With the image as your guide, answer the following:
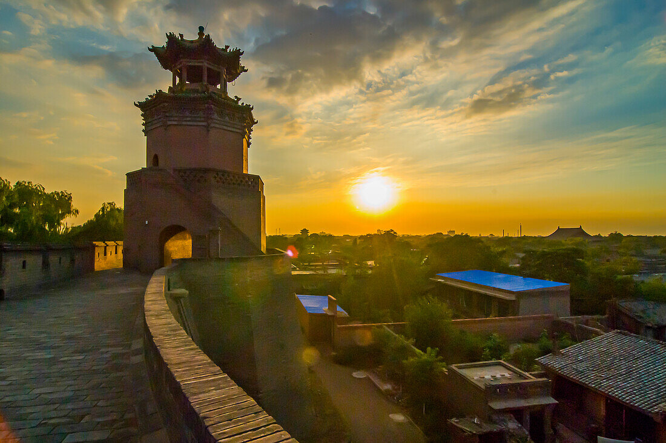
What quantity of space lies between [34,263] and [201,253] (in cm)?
517

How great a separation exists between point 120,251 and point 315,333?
12049 mm

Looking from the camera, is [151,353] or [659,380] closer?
[151,353]

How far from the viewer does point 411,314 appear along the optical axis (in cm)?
1842

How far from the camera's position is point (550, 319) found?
65.1ft

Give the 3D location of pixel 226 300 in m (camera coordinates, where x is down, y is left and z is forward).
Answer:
(2.47, 3.31, 10.40)

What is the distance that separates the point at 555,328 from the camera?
1966 centimetres

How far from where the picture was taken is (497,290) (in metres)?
21.8

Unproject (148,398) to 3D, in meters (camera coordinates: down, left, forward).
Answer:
(1.76, 1.84, 3.32)

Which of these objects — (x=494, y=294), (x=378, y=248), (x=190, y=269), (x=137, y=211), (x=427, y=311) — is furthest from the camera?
(x=378, y=248)

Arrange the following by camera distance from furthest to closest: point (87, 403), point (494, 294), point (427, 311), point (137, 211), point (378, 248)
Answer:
point (378, 248) → point (494, 294) → point (427, 311) → point (137, 211) → point (87, 403)

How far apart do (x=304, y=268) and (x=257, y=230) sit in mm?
27092

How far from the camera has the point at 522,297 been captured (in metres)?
20.0

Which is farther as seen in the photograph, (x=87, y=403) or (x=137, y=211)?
(x=137, y=211)

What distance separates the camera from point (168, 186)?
1391 centimetres

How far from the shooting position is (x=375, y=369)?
1736 centimetres

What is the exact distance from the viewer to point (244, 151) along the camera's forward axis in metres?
16.8

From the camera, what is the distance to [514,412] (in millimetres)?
11086

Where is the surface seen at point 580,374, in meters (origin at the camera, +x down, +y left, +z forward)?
(5.59, -9.07, 12.25)

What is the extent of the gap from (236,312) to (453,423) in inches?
316

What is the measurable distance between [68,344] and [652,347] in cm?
1874

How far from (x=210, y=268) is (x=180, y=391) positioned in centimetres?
857
